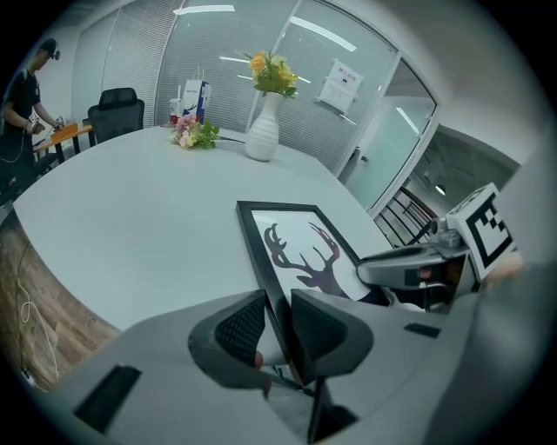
The point at (338, 302) vs the small bouquet near (193, 132), which is nearer the lens?
That would be the point at (338, 302).
distance the point at (299, 176) and the small bouquet near (193, 132)
Around 0.347 m, point to point.
Which is closer to where the photo was taken from, the point at (299, 176) or the point at (191, 249)?
The point at (191, 249), I think.
Give me the range from the camera to the point at (381, 215).
Around 1.720 m.
What's nearer the camera in this picture, the point at (345, 288) or the point at (324, 122)?
The point at (345, 288), it seems.
